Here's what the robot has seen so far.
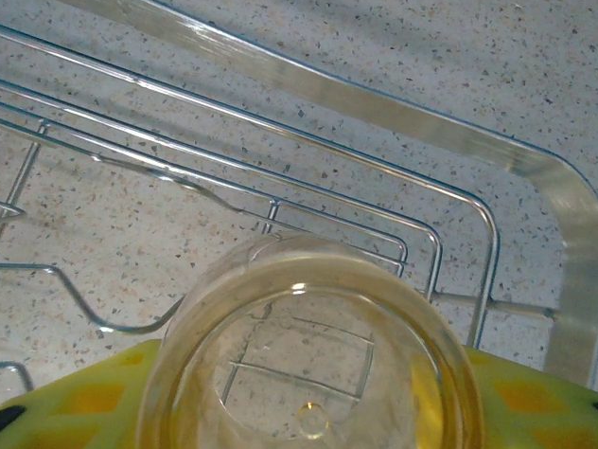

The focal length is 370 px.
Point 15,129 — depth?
0.189 m, roughly.

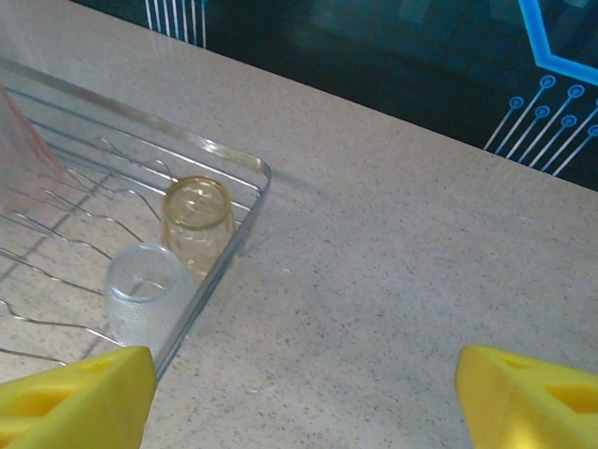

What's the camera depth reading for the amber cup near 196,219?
It's 0.299 m away.

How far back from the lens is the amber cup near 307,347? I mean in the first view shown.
0.183 m, roughly.

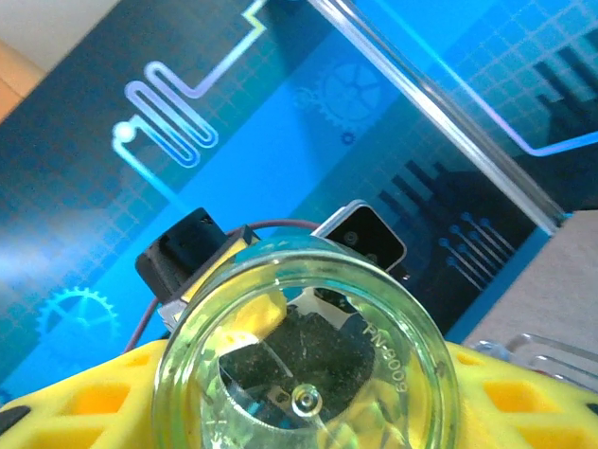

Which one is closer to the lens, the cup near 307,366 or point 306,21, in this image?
the cup near 307,366

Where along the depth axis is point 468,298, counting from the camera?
It's 0.780 m away.

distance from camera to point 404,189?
About 0.770 m from the camera.

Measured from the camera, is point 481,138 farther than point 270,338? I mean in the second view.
Yes

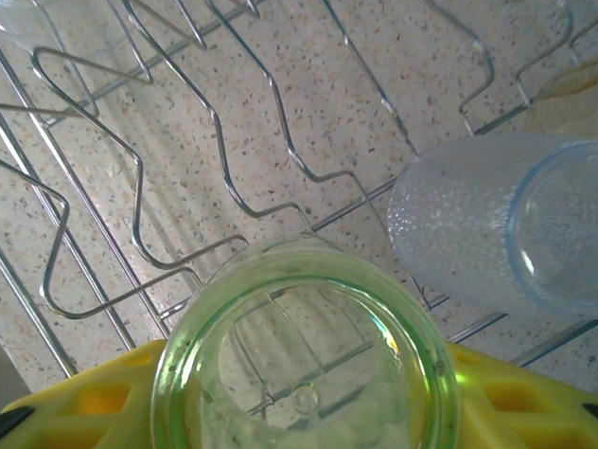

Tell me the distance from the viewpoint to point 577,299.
Looks like 0.101 m.

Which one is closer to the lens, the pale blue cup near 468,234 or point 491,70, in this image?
the pale blue cup near 468,234

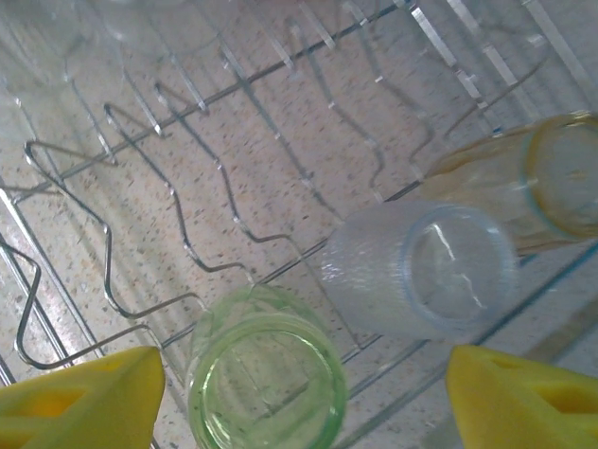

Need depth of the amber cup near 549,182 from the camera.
I'd say 0.155 m.

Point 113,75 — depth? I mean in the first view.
I'd say 0.196 m.

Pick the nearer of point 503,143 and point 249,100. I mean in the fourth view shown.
I'd say point 503,143.

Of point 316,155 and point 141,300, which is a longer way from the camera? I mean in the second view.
I think point 316,155.

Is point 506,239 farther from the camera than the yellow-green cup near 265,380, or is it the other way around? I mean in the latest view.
The yellow-green cup near 265,380, it's more distant.

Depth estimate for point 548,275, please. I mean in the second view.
Its depth is about 0.447 m.

